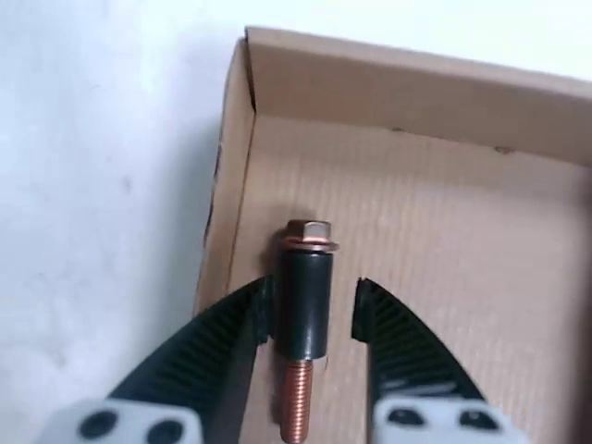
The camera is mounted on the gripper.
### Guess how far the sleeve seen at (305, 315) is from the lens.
12.4 centimetres.

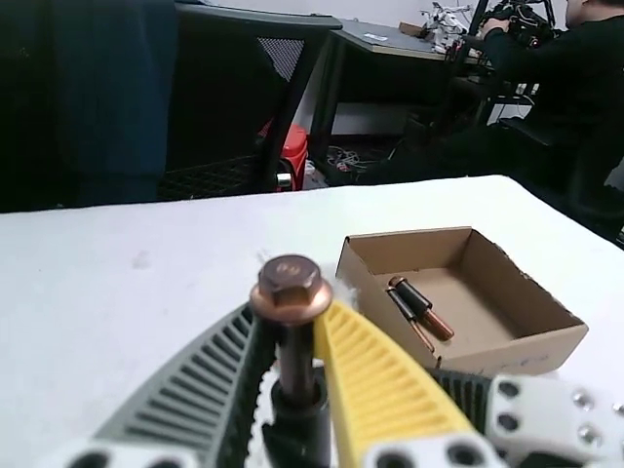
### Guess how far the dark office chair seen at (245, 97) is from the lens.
66.8 centimetres.

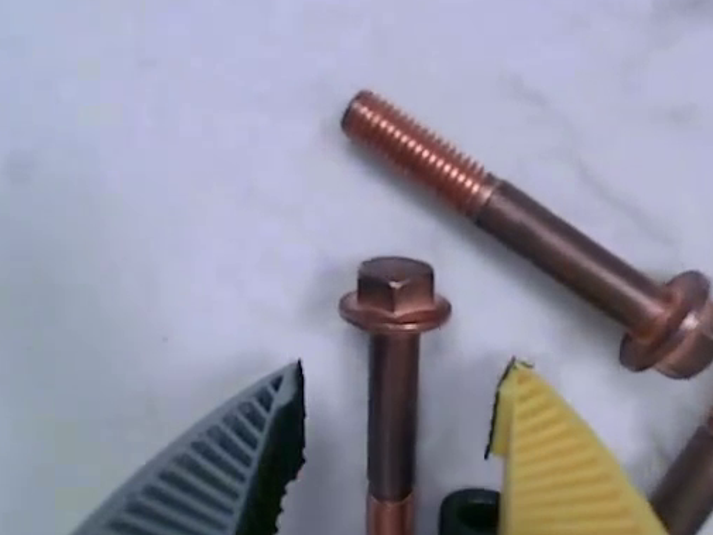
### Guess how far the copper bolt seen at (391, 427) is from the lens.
11.7 centimetres.

